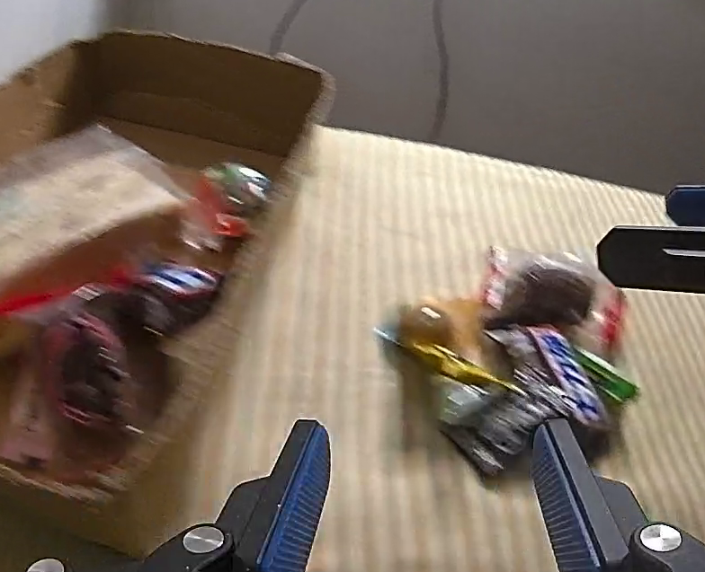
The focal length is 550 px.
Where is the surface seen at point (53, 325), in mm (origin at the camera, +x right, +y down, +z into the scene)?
(-94, 12, 154)

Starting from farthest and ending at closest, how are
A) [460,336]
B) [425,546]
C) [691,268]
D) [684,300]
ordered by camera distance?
[684,300], [460,336], [425,546], [691,268]

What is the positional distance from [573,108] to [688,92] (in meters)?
0.173

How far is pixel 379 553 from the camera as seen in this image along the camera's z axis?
0.175 m

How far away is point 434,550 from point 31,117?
294 millimetres

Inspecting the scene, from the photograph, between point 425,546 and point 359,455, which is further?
point 359,455

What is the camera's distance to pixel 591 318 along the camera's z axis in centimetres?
26.1

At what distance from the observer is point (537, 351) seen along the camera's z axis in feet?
0.771

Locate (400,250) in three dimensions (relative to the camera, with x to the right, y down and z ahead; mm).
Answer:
(25, -19, 291)

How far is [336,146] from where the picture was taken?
0.350 m

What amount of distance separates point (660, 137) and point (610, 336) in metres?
0.565

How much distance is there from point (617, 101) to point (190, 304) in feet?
2.159

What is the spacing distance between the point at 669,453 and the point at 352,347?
15.9cm

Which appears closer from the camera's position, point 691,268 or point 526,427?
point 691,268

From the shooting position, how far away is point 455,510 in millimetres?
192

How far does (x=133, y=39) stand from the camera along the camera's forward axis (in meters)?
0.294

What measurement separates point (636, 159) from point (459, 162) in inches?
18.73

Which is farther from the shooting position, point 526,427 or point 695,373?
point 695,373

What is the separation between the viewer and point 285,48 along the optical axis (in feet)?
1.956

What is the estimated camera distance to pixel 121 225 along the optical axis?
19.6 centimetres

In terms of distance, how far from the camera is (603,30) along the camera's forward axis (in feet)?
1.884

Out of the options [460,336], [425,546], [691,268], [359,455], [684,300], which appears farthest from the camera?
[684,300]

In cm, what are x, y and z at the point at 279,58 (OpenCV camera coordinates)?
(-4.4, -12.6, 28.9)
